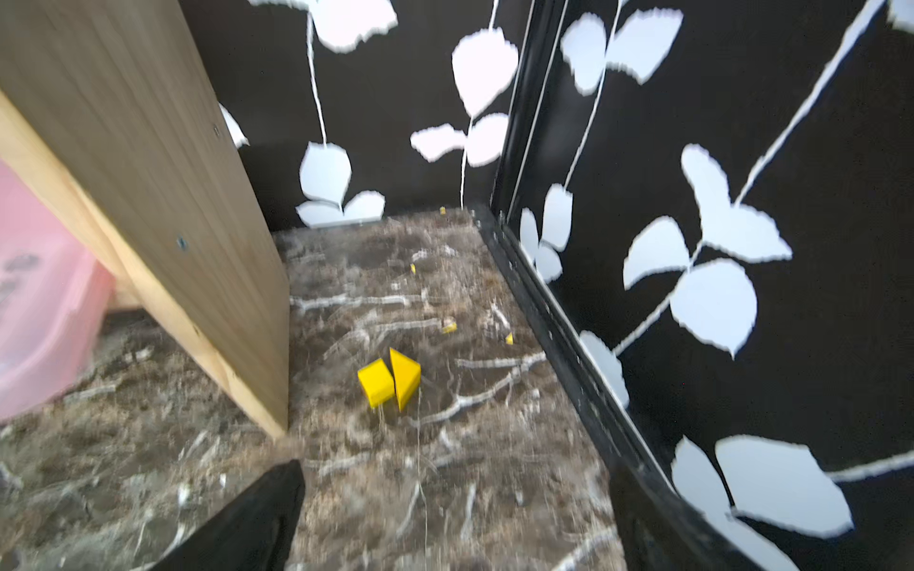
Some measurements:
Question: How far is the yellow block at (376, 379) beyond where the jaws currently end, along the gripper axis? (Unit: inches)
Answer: ~7.8 inches

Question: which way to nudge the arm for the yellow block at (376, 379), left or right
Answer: left

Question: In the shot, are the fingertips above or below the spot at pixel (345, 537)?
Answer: above

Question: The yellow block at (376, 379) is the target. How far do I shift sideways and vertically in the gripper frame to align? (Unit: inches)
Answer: left: 3.2 inches / down: 5.4 inches

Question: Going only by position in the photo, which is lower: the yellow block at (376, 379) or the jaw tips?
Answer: the jaw tips

